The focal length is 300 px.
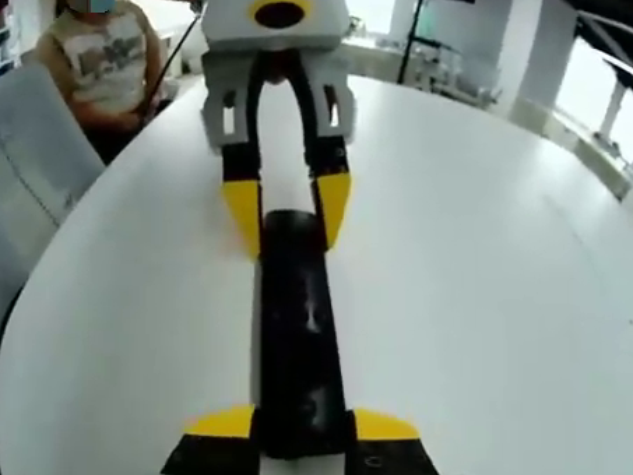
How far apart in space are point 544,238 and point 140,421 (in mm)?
400

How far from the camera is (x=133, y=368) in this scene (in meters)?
0.122

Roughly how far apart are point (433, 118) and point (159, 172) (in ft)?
1.574

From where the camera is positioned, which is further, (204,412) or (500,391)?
(500,391)

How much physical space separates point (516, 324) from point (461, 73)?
3.148 m

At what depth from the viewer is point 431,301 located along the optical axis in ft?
0.601

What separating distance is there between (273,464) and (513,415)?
0.144 metres

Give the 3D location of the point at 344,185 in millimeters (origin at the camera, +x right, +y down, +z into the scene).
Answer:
(17, -31, 172)

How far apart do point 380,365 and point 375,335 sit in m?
0.018

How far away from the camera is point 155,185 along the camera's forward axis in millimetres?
235

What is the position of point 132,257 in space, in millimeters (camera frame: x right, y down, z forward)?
(-126, 11, 174)

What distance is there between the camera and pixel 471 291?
19.4 cm

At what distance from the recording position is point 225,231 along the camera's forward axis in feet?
0.666

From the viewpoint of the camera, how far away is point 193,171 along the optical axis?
0.836 ft

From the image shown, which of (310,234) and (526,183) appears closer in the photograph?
(310,234)

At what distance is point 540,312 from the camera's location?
0.619 feet

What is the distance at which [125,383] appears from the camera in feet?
0.376

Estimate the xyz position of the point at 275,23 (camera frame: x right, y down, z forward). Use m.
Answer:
(-0.018, -0.109, 0.118)

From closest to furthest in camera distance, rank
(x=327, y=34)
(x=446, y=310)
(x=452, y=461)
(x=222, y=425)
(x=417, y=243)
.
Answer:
1. (x=222, y=425)
2. (x=452, y=461)
3. (x=327, y=34)
4. (x=446, y=310)
5. (x=417, y=243)

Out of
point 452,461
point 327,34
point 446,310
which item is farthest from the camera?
point 446,310

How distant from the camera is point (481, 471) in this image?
0.102 metres

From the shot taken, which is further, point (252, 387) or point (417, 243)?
point (417, 243)

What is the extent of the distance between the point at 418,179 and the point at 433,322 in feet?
0.569
